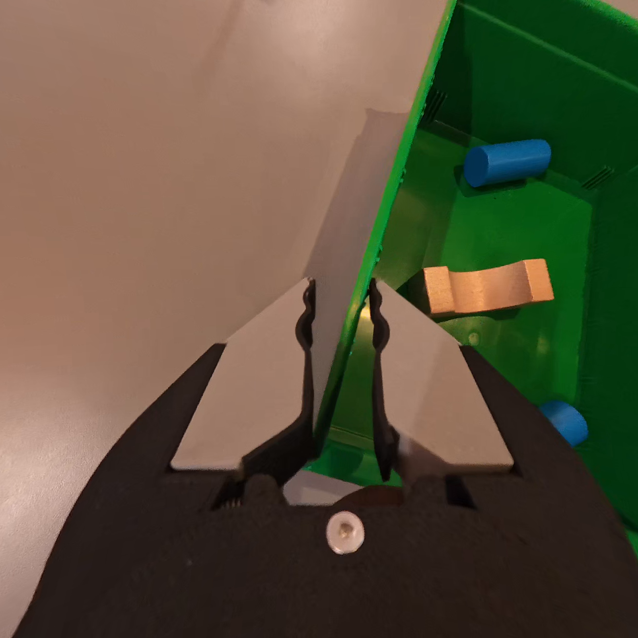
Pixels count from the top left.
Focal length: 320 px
[INFO] real distance pixel x=361, y=302 to pixel x=438, y=206: 169mm
[INFO] est. distance pixel x=556, y=218 to pixel x=115, y=458: 328mm
[INFO] pixel x=438, y=206 depth: 245mm
[INFO] pixel x=211, y=97 depth: 243mm
[INFO] shallower of pixel x=115, y=458 and pixel x=361, y=302: pixel x=115, y=458
[INFO] range to pixel x=556, y=218: 256mm
